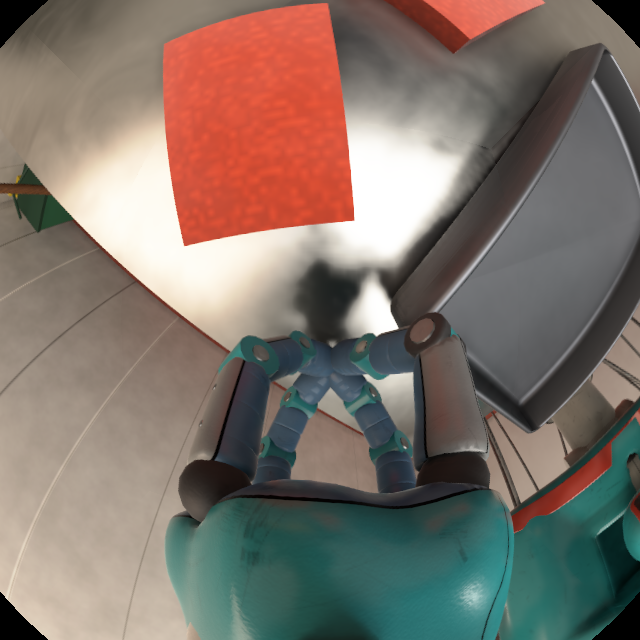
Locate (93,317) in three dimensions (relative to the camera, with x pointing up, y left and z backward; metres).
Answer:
(0.010, 0.892, -0.715)

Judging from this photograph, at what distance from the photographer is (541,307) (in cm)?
11.7

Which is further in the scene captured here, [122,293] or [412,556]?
[122,293]

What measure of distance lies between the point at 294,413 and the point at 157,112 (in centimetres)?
16.2

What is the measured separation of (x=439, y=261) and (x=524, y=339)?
0.325 ft

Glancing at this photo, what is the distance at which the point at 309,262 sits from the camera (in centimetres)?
11.4

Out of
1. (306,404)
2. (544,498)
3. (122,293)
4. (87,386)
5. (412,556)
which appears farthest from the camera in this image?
(122,293)

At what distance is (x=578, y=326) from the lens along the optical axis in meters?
0.124

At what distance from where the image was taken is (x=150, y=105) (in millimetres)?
72

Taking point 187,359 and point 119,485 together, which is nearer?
point 119,485

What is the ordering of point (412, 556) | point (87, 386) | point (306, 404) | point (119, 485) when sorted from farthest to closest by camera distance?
point (87, 386) → point (119, 485) → point (306, 404) → point (412, 556)

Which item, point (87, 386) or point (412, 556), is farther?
point (87, 386)

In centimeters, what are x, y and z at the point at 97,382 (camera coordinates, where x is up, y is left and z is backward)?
(-20.9, 74.3, -59.5)

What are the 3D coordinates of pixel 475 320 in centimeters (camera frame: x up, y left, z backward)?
(0.0, -8.6, -12.2)

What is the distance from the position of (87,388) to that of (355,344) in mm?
916

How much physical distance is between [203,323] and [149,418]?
820mm

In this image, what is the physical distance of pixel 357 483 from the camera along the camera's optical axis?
1.148 m

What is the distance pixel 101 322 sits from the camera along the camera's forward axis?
0.736 meters

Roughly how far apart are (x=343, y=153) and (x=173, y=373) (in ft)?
3.398

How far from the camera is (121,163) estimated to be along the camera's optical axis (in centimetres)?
8.5

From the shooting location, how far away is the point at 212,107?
0.214 feet

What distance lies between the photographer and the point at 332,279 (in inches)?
4.65

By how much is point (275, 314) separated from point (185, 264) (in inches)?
2.12
